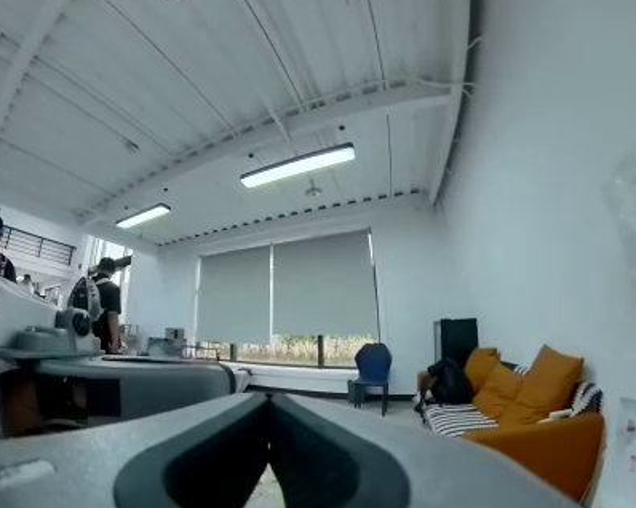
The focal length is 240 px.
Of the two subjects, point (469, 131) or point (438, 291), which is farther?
point (438, 291)

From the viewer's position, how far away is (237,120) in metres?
2.131

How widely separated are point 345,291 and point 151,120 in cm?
343.3

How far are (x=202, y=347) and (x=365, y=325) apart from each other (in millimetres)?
3073

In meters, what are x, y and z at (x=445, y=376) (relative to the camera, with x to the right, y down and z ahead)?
(1.063, 0.963, 1.764)

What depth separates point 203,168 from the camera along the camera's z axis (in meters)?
2.434

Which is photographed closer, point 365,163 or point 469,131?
point 469,131

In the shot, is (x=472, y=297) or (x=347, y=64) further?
(x=472, y=297)

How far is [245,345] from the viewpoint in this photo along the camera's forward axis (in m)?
4.053

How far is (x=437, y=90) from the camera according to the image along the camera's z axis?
1836 millimetres

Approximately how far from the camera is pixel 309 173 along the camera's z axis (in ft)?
10.242

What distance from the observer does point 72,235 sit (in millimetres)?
4556

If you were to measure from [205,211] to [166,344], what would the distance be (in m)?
2.572

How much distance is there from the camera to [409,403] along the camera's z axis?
2.956 meters

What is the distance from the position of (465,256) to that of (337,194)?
77.71 inches

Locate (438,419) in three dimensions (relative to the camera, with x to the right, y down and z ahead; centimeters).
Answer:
(86.9, 110.0, 139.9)

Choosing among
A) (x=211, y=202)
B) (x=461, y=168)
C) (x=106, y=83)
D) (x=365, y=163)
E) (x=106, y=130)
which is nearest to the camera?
(x=106, y=83)

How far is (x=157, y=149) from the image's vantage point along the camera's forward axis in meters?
2.227

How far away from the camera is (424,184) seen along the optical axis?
355.9cm

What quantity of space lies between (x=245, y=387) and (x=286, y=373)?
2.345 ft

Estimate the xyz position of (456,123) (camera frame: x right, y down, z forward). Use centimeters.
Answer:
(137.0, -125.5, 212.0)

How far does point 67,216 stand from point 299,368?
15.860ft

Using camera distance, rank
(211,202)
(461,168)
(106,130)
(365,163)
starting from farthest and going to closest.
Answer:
(211,202), (365,163), (461,168), (106,130)
